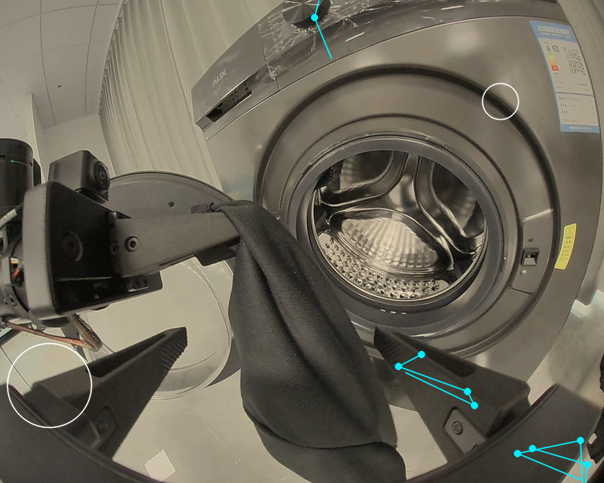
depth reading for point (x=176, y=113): 95cm
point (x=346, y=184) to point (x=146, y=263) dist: 56cm
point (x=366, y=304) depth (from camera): 40cm
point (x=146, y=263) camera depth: 7cm
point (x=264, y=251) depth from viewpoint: 9cm
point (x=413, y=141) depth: 19cm
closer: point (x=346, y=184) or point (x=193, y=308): Point (x=193, y=308)
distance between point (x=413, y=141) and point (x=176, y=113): 136cm
